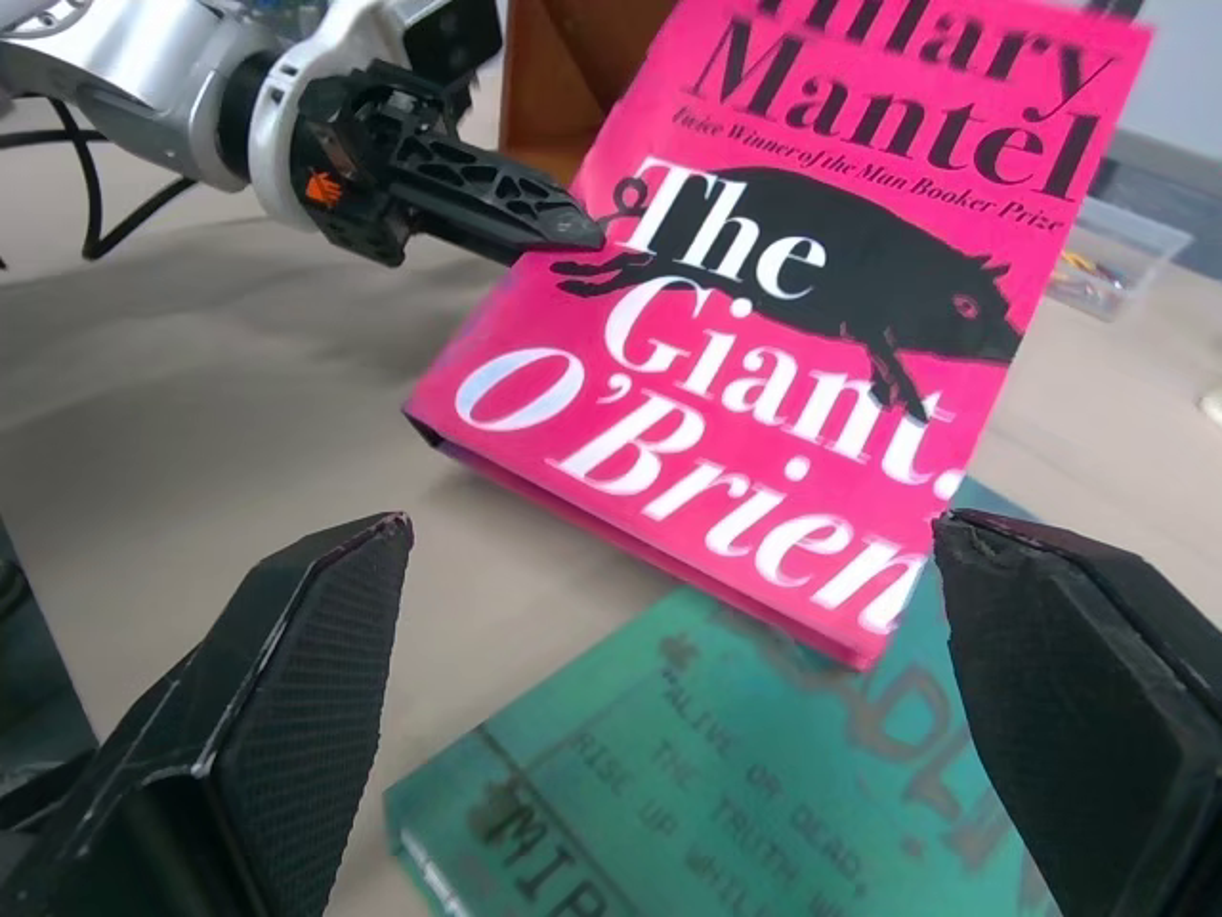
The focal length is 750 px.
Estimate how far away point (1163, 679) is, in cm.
6.1
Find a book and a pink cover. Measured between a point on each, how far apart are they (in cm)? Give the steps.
Book: pixel (697, 772), depth ≈ 19.2 cm
Pink cover: pixel (837, 186), depth ≈ 24.1 cm
Difference in the image plane ≈ 17.6 cm
Depth difference = 24.1 - 19.2 = 4.9 cm
Total distance = √(difference in the image plane² + depth difference²) = √(17.6² + 4.9²) = 18.3 cm
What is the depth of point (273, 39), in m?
0.27
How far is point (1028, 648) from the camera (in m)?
0.08
